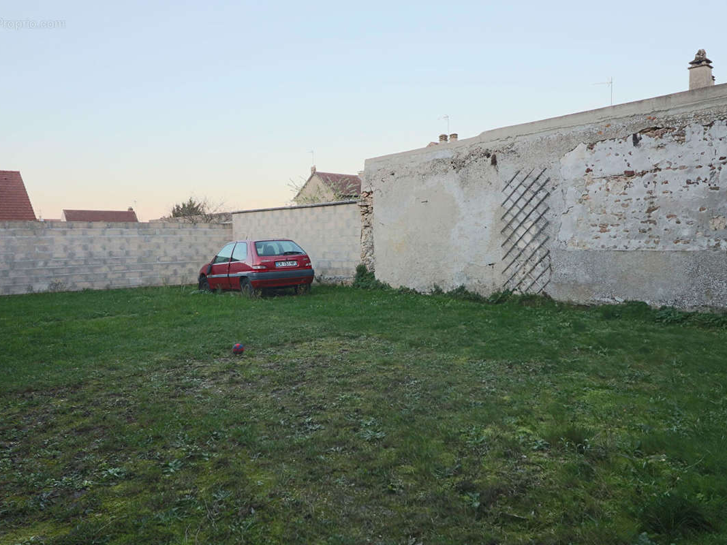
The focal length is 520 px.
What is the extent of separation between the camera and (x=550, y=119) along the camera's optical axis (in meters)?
9.75

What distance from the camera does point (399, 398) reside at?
4709 millimetres

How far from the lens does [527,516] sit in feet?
8.99

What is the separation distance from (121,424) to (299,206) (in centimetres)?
1152

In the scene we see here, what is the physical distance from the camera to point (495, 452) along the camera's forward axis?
11.5 ft

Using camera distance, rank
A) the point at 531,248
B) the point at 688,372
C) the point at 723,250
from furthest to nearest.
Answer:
the point at 531,248 → the point at 723,250 → the point at 688,372

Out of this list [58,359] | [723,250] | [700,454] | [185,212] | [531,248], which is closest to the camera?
[700,454]

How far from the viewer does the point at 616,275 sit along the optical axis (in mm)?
8996

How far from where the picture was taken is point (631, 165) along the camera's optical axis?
873cm

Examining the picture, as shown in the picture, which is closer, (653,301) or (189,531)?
(189,531)

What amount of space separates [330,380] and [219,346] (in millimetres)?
2399

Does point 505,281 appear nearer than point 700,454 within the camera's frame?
No

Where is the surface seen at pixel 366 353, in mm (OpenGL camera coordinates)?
(41, -1027, -6576)

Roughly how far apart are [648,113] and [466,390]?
6.37 meters

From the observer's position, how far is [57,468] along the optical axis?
3.47 meters

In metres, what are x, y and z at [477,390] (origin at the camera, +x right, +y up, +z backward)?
(1.06, -1.11, -4.86)

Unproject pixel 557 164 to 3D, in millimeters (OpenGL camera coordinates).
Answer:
(3601, 2011, -9687)

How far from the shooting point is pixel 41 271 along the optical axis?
14.4 metres

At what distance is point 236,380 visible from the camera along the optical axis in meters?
5.51

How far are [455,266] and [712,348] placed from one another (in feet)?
18.7

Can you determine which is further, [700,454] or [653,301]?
[653,301]

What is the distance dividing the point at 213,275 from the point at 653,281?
9783mm

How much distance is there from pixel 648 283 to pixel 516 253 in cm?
242
